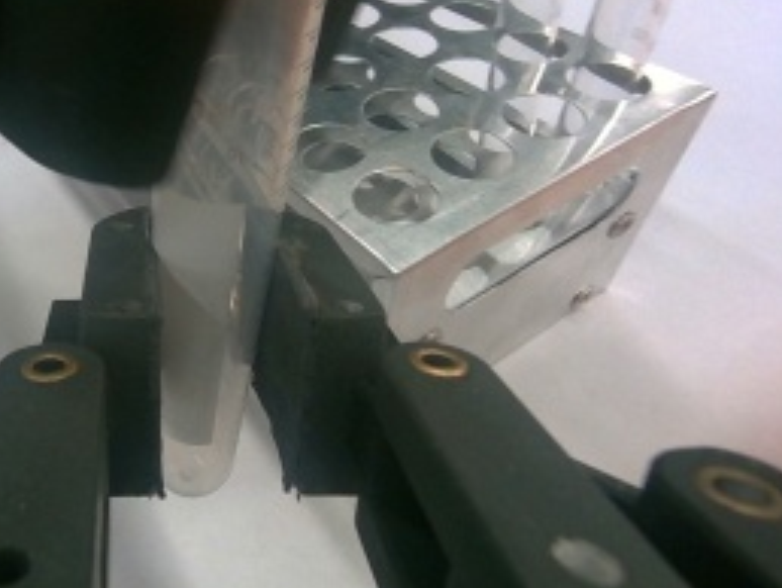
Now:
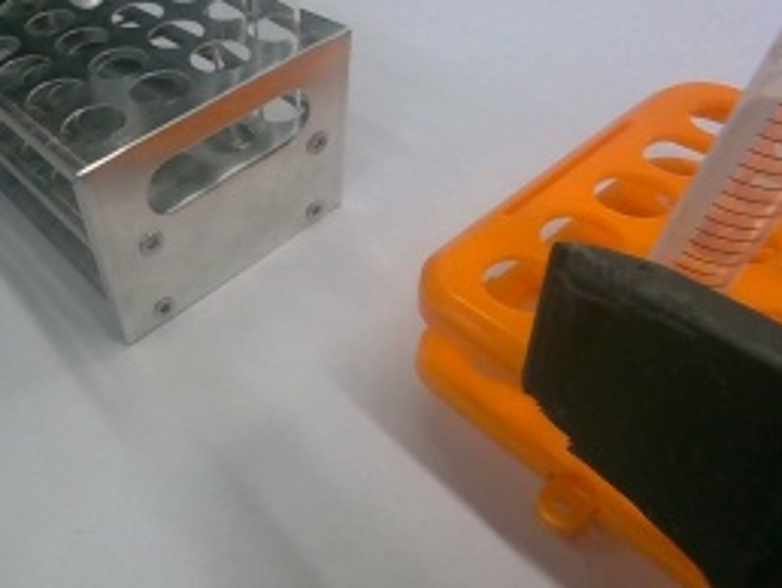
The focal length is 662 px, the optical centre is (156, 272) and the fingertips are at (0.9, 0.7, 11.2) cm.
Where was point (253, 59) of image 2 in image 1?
[588, 125]
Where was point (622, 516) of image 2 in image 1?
out of view
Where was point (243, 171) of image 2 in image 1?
[538, 261]
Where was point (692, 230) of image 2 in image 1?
out of view
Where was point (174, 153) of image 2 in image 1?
[491, 245]
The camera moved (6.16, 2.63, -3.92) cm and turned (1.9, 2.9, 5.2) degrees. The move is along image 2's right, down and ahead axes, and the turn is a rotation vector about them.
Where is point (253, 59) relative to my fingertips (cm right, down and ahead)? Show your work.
Same point in image 1: (588, 125)
Lens distortion: small
Without the rotation = (588, 125) rotated by (-1.9, -2.9, -5.2) degrees = (525, 116)
Shift in x = 525 - 253 = 272 px
Pixels from centre = 525 - 156 = 369 px
Depth = (focal length * move right - pixels from centre * move ahead) / shift = (662 * 6.16 - 369 * (-3.92)) / 272 = (4077.92 - (-1446.48)) / 272 = 5524.4 / 272 = 20.3 cm
Right of the camera = (x - centre x) * depth / focal length = (253 - 156) * 20.3 / 662 = 3.0 cm
Down from the camera = (y - centre y) * depth / focal length = (59 - 272) * 20.3 / 662 = -6.5 cm
From the fingertips = (right, down, depth) - fingertips = (3.0, -6.5, 20.3) - (0.9, 0.7, 11.2) = (2.1, -7.2, 9.1) cm
Between the fingers? no
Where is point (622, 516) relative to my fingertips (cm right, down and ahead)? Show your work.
Same point in image 1: out of view, so can't triangulate
Estimated depth ~ 14.3 cm
Right of the camera ~ 10.2 cm
Down from the camera ~ 5.4 cm
From the fingertips = (right, down, depth) - fingertips = (10.2, 5.4, 14.3) - (0.9, 0.7, 11.2) = (9.3, 4.7, 3.1) cm
Between the fingers? no
